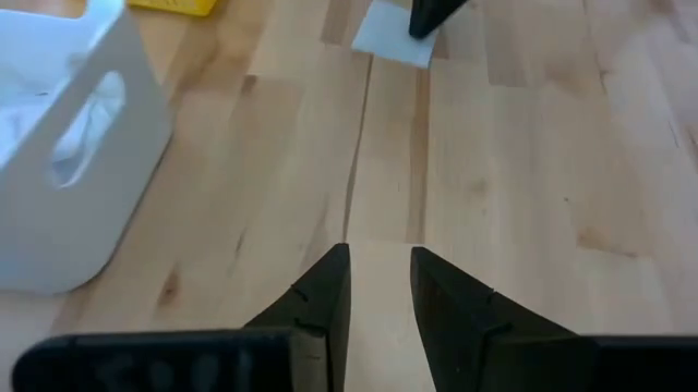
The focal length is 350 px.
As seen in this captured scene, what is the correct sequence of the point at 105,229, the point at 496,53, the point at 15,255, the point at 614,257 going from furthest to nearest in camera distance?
the point at 496,53 → the point at 614,257 → the point at 105,229 → the point at 15,255

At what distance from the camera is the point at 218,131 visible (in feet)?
0.74

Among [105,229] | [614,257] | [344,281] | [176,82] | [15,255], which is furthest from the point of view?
[176,82]

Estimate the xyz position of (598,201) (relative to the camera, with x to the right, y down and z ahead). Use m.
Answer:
(0.151, 0.002, 0.214)

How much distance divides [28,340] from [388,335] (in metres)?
0.17

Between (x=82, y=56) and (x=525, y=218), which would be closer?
(x=82, y=56)

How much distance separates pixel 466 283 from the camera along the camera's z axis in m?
0.08

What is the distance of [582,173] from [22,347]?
1.039 ft

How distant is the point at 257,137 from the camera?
0.734ft

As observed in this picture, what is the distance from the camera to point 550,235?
20.2 centimetres

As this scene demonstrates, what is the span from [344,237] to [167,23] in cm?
22.3

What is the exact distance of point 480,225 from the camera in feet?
0.66

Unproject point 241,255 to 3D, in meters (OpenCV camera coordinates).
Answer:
(-0.058, 0.030, 0.187)

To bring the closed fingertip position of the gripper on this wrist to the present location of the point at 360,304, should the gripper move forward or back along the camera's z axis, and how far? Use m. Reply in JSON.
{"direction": "forward", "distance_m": 0.068}

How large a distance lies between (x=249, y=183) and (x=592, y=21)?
1.046 feet

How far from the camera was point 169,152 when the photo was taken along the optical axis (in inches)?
8.45

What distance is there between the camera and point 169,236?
7.45 inches

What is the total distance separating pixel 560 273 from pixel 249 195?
17.9 cm

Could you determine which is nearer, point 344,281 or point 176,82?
point 344,281

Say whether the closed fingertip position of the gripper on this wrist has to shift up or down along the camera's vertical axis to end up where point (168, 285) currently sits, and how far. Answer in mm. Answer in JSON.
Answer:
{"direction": "down", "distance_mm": 25}

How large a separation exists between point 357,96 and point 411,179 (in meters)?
0.07

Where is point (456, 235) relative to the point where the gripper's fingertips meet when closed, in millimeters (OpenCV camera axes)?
(49, 2, 89)

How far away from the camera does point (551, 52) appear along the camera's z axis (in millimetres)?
278

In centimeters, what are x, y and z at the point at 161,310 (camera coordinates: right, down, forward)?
(-9.3, 5.5, 17.1)

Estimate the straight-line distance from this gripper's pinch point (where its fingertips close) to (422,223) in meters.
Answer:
0.10

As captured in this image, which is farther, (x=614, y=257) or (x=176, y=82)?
(x=176, y=82)

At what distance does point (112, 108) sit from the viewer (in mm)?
162
